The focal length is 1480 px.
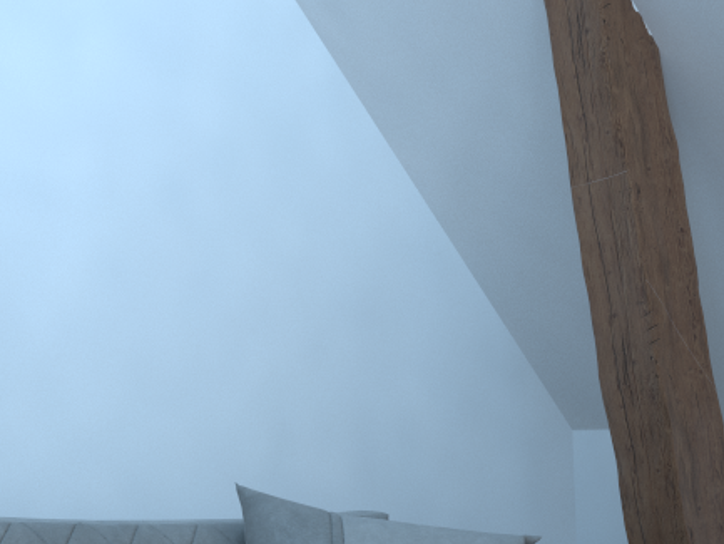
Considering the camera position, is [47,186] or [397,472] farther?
[397,472]

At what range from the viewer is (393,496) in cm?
359

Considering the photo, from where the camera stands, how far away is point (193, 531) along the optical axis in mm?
2577

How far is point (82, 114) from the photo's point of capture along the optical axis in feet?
10.5

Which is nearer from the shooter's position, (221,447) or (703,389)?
(703,389)

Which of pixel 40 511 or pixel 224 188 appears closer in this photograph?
pixel 40 511

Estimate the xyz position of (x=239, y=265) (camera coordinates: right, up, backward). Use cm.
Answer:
(-28, 2, -340)

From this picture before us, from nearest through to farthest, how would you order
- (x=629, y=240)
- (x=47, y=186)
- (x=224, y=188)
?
(x=629, y=240), (x=47, y=186), (x=224, y=188)

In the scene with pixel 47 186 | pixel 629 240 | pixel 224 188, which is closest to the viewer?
pixel 629 240

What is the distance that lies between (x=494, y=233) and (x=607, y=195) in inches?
29.7

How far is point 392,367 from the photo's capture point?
3.63 m

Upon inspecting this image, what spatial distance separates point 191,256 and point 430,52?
718mm

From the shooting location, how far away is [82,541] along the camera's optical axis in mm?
2437

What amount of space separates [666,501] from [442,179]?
1073 millimetres

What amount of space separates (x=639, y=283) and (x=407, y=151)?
0.95m

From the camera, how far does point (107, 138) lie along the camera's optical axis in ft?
10.6

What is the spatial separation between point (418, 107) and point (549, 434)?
0.94 m

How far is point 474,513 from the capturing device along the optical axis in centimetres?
373

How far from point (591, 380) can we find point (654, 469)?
2.91 ft

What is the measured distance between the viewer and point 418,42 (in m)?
3.40

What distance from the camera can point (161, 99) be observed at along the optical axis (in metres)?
3.32

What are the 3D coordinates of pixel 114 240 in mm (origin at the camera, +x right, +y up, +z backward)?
(-540, 68, -3214)

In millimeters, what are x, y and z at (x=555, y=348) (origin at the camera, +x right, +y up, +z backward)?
(478, -188, -3789)
